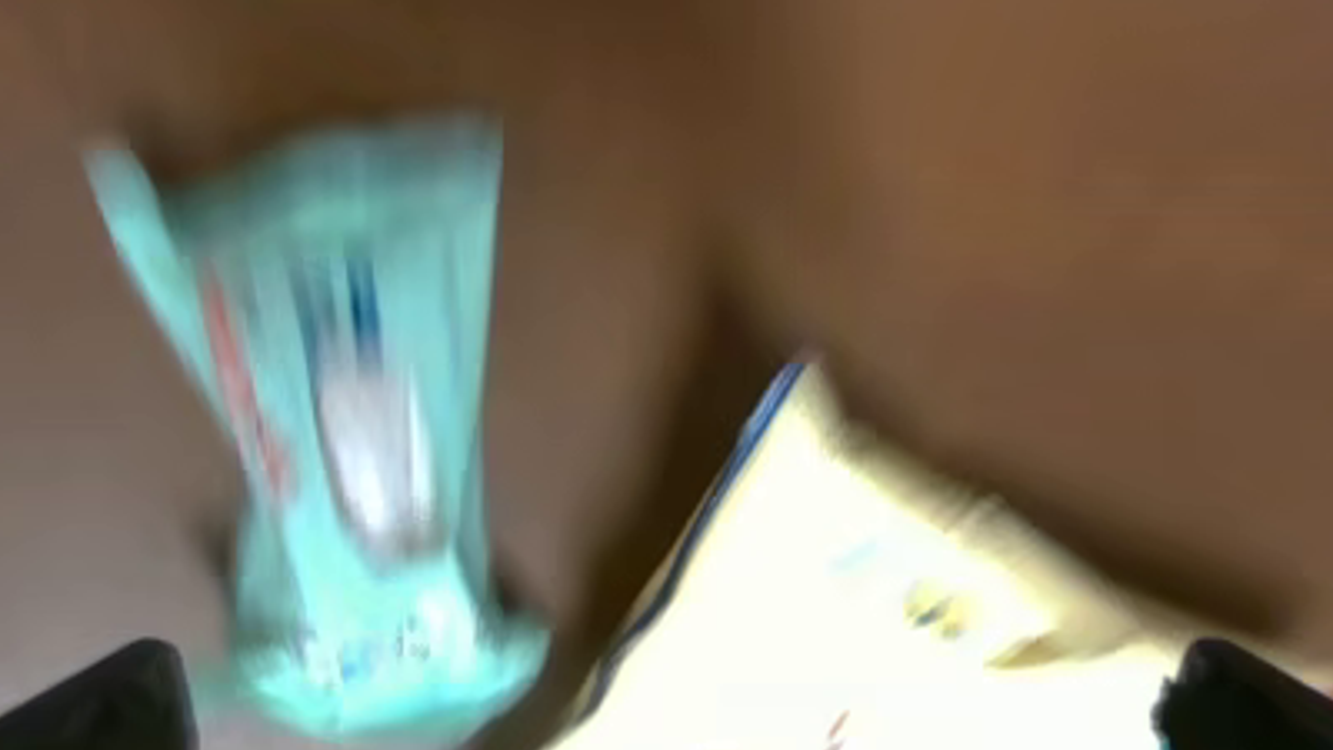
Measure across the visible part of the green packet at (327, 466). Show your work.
True size ~ 13.0 cm
Edge pixels: (293, 144), (357, 737)
Apparent size = sqrt((357 - 293)**2 + (737 - 144)**2) = 596 px
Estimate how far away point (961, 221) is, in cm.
29.3
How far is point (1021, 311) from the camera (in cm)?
30.0
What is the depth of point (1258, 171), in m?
0.329
